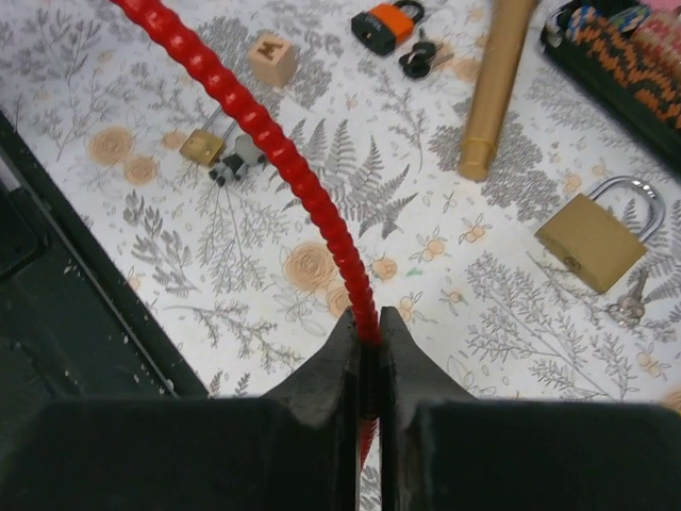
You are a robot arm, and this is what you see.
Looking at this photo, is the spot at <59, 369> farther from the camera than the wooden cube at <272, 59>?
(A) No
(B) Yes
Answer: A
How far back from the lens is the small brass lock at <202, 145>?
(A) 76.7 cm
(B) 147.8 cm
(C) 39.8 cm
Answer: C
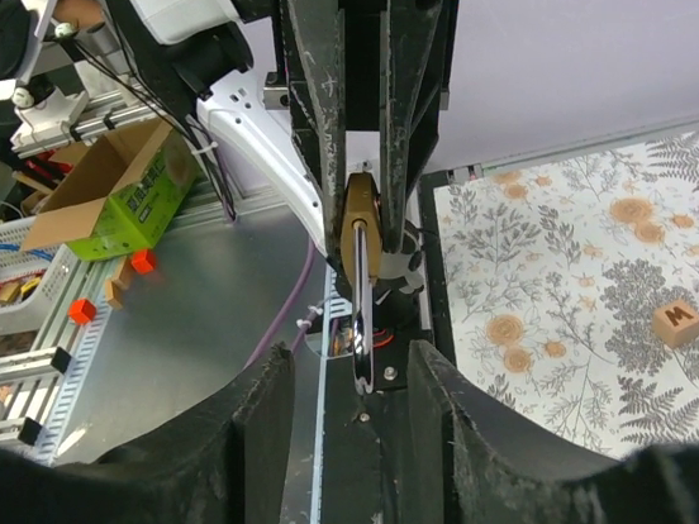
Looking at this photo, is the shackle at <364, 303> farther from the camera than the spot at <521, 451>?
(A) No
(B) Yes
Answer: B
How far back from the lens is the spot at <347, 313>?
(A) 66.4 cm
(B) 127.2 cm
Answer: A
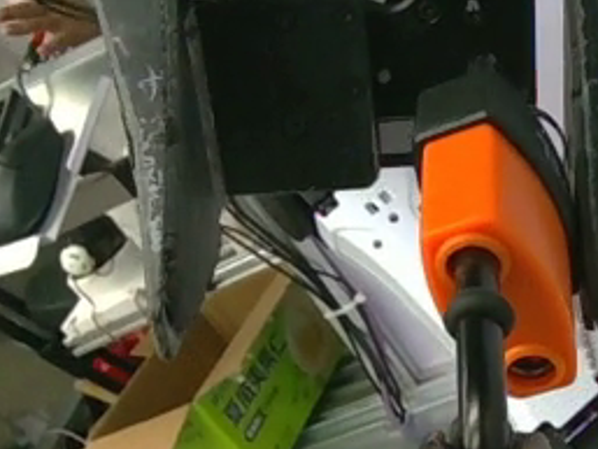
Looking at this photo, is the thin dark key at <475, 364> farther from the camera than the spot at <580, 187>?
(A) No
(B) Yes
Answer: A
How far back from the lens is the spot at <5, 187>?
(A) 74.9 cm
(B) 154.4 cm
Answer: A
